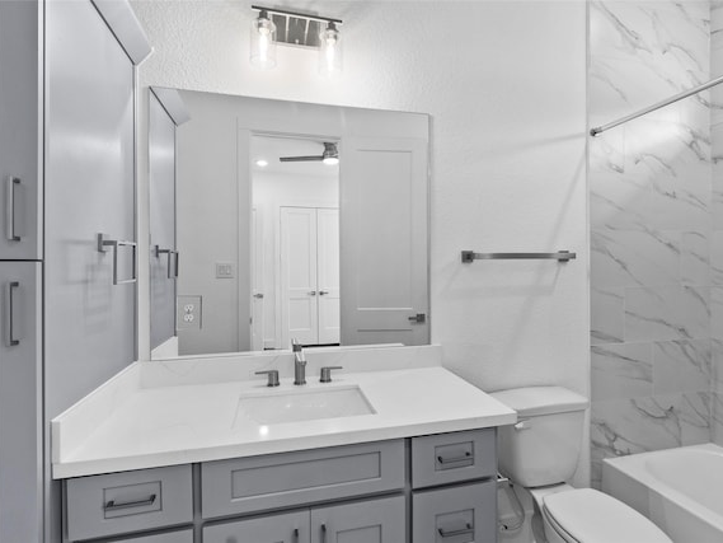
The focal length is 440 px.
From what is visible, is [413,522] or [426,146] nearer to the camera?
[413,522]

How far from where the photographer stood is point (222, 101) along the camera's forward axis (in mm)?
1651

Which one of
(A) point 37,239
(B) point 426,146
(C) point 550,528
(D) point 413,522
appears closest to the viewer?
(A) point 37,239

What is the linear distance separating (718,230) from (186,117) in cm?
264

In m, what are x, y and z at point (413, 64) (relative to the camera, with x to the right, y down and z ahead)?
(0.22, -0.87, 1.85)

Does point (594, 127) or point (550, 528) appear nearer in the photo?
point (550, 528)

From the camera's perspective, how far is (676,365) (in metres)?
2.26

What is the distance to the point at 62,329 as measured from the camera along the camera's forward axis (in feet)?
3.45

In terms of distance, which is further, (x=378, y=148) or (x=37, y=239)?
(x=378, y=148)

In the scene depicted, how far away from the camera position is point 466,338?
1.92 meters

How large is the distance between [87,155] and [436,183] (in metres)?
1.26

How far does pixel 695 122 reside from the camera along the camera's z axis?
7.53ft

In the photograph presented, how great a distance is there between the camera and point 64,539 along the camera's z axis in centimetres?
103

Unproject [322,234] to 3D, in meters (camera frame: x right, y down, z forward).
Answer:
(-0.15, -0.15, 1.74)

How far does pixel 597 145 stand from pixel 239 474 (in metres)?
2.07

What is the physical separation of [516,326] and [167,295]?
4.82 feet

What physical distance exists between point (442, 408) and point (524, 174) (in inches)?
46.5

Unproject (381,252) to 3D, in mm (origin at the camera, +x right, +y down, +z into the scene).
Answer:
(85, -79, 1819)

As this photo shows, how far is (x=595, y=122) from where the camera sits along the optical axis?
2.10 meters

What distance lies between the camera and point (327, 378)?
1.65m

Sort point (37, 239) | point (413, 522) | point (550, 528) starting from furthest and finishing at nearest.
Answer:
point (550, 528) > point (413, 522) > point (37, 239)

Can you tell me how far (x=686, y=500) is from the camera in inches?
66.3

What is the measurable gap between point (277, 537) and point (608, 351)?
1762 millimetres
